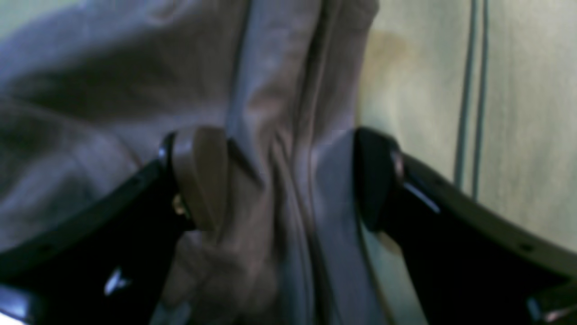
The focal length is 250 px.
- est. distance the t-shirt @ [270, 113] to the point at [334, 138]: 1.1in
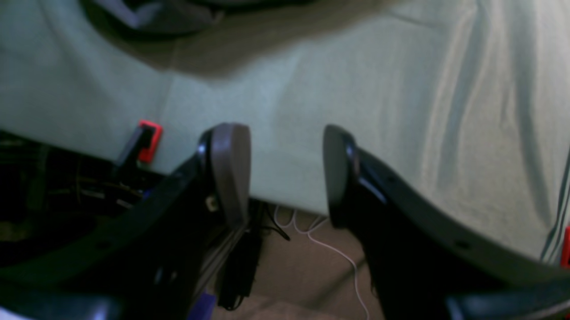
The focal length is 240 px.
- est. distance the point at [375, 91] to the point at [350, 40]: 2.0in
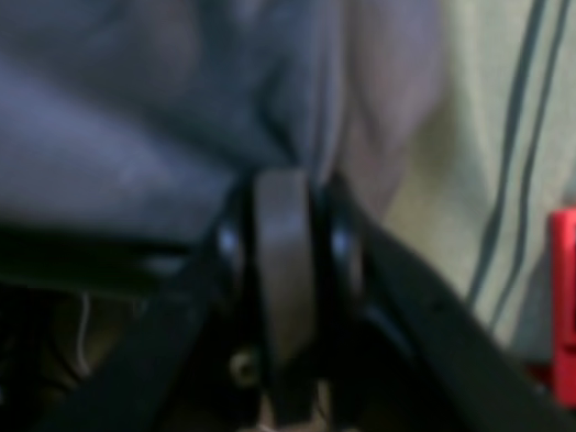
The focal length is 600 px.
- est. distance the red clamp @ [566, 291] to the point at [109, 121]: 5.0in
